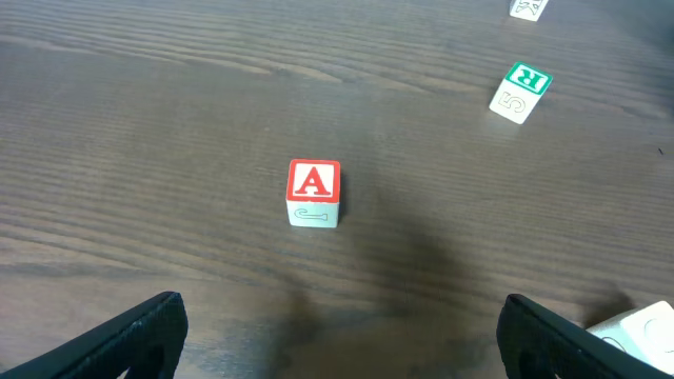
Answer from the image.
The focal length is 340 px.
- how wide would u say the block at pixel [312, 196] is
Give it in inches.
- 1.2 in.
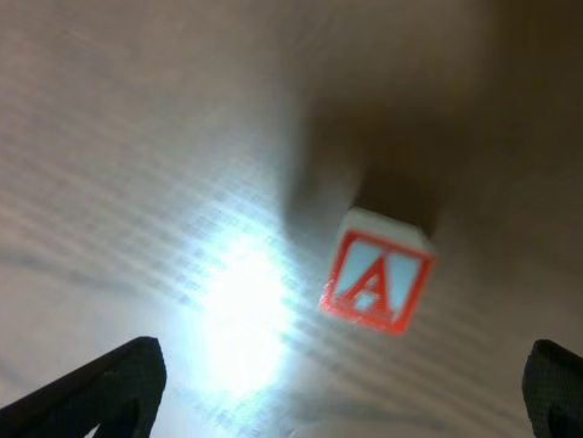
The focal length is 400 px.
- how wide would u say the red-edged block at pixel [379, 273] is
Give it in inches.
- 1.2 in.
